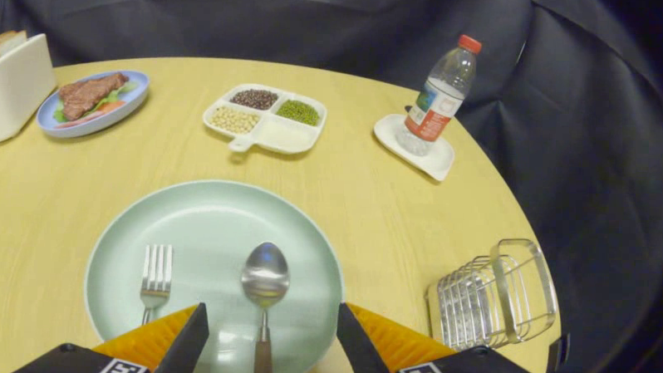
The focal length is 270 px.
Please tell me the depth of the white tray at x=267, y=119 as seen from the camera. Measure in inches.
~13.8 inches.
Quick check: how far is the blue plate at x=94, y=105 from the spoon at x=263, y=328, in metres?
~0.399 metres.
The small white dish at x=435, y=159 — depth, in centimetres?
~41.4 centimetres.
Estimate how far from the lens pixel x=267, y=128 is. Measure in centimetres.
~33.9 centimetres.
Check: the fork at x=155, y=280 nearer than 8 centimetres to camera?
No.
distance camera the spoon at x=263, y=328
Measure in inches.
~6.3 inches.
